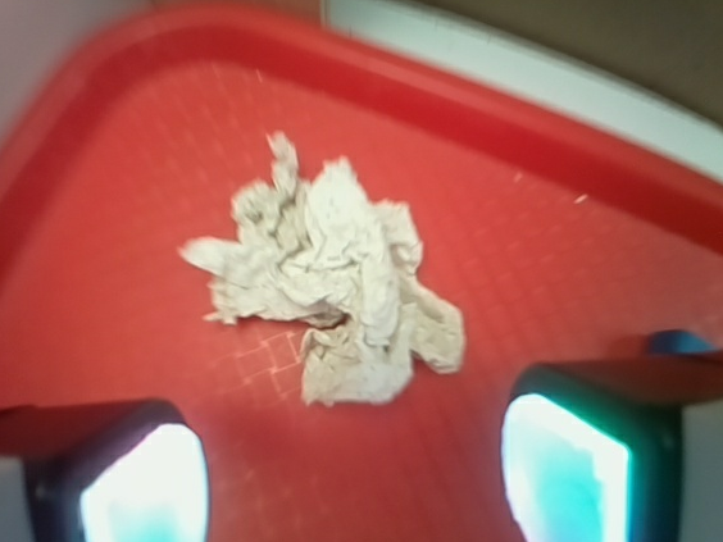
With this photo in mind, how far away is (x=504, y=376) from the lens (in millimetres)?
130

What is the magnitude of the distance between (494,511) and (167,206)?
0.139 meters

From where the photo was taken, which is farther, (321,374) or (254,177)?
(254,177)

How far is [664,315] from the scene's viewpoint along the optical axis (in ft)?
0.455

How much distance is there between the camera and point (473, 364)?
5.13 inches

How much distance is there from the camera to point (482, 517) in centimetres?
11.8

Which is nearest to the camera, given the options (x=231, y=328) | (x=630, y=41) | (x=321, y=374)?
(x=321, y=374)

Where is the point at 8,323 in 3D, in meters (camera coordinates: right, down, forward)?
(-0.113, 0.017, 0.126)

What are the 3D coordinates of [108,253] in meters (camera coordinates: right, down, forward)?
(-0.082, -0.006, 0.134)

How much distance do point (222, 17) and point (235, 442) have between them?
0.467 feet

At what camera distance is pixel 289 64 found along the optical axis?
149 millimetres

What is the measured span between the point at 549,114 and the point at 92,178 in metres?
0.155

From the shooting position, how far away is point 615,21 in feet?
0.502

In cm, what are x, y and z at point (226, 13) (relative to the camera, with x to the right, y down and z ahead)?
(-4.8, -9.1, 14.5)

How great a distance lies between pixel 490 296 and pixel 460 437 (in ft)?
0.147

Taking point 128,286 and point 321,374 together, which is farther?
point 128,286

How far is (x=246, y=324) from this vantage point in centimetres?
13.0

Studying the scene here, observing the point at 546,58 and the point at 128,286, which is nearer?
the point at 128,286

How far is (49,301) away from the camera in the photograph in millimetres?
128

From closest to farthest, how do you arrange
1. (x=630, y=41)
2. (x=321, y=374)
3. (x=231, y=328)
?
(x=321, y=374)
(x=231, y=328)
(x=630, y=41)

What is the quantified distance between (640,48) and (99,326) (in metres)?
0.221

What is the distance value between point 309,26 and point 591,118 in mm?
115

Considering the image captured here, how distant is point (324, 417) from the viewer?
0.124 meters
